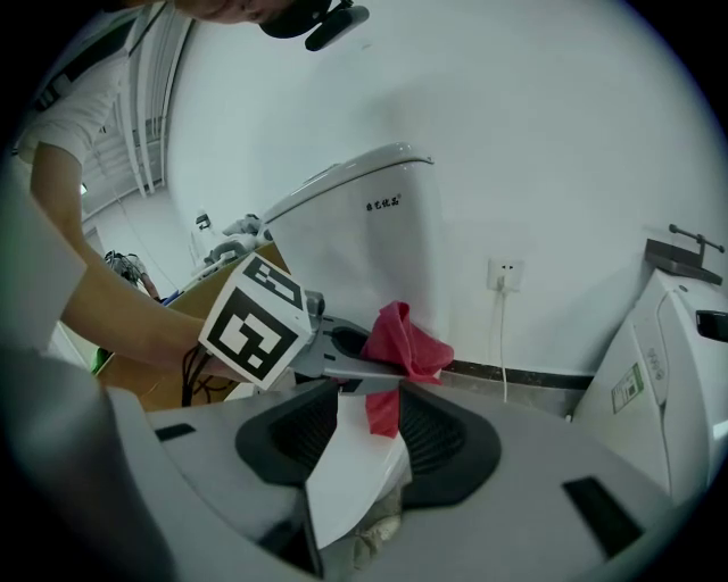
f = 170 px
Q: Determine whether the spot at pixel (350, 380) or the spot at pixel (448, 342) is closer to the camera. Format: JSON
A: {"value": "spot at pixel (350, 380)"}
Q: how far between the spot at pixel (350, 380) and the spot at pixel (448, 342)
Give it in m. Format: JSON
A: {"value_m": 0.526}
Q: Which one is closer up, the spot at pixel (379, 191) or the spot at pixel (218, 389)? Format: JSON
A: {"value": "spot at pixel (379, 191)"}
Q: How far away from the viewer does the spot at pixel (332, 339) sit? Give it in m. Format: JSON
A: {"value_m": 0.179}
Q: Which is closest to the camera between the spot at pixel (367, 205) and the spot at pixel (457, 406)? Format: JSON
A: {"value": "spot at pixel (457, 406)"}
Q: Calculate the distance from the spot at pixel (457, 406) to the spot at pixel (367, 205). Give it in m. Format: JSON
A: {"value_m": 0.233}
